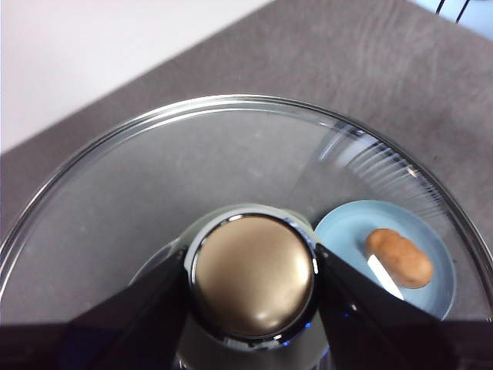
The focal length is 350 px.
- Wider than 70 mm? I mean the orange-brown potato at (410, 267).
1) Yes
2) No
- 2) No
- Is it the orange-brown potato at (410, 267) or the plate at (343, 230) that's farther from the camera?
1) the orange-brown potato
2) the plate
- 2) the plate
